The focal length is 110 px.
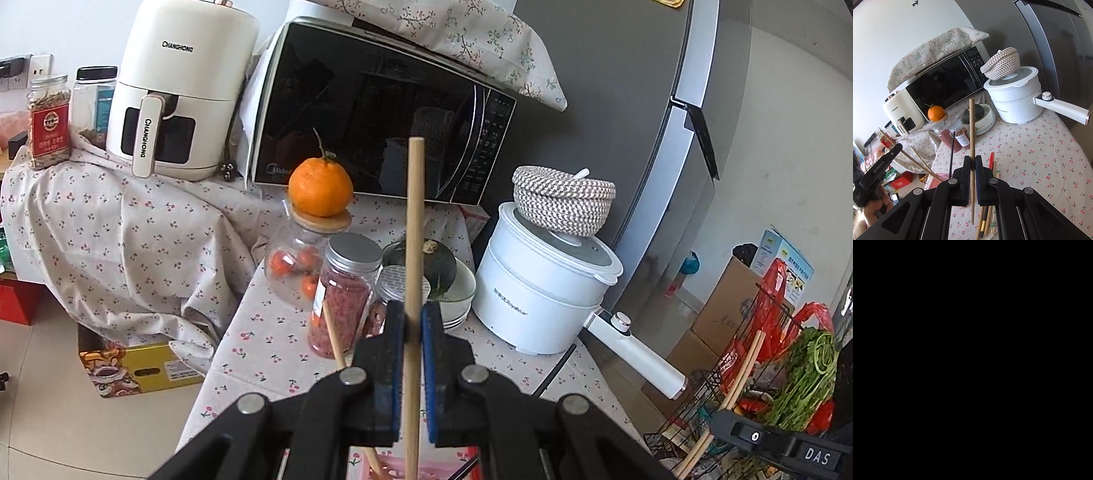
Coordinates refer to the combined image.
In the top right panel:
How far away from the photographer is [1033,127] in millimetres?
391

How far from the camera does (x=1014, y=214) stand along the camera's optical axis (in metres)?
0.04

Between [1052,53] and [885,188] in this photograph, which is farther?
[885,188]

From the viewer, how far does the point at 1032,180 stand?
0.24m

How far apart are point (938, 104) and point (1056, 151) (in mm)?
592

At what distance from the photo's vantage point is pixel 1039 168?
26.0cm

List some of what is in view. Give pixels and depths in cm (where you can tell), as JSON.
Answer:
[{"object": "tabletop", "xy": [1046, 156], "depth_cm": 27.5}, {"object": "holder", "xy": [939, 177], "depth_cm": 28.9}, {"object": "bamboo chopstick", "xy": [972, 129]}, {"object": "red utensil", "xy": [991, 160], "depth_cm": 36.7}]

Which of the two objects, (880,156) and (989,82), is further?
(880,156)

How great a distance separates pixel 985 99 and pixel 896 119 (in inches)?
23.11

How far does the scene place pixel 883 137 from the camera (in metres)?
0.64

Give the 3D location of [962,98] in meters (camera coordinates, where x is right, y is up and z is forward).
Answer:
(-0.059, 0.121, 0.640)

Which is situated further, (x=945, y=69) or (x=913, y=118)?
(x=913, y=118)

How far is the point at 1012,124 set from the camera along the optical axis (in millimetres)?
462

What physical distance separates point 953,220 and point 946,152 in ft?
1.07

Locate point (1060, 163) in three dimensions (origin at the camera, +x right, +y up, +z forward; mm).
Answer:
(245, -116, 230)

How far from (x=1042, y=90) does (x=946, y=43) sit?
0.55 m

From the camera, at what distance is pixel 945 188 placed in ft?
0.22

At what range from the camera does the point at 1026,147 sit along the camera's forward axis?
1.123 feet
